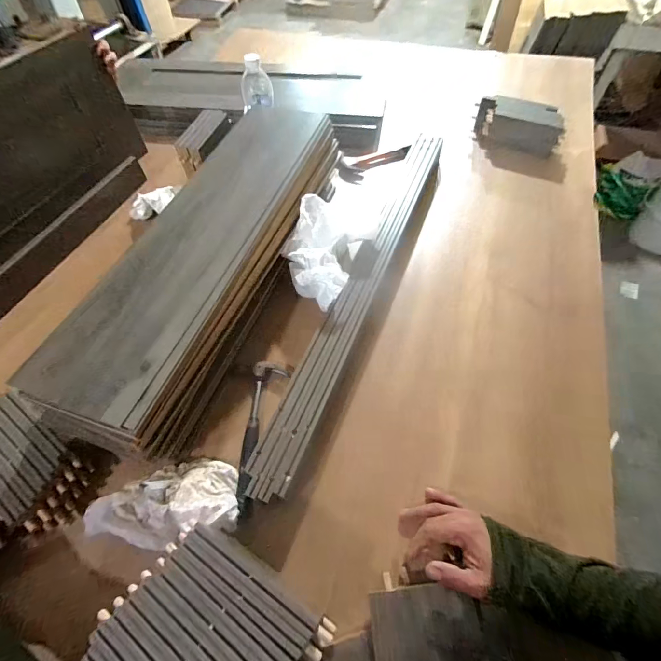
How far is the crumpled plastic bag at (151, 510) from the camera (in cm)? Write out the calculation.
Opposite edges: (84, 530), (237, 487)
Physical size: about 20.1 cm
Size in pixels = sqrt((237 - 84)^2 + (530 - 487)^2) = 159 px
Focal length: about 350 px
Depth = focal length * physical size / size in pixels = 350 * 20.1 / 159 = 44.2 cm
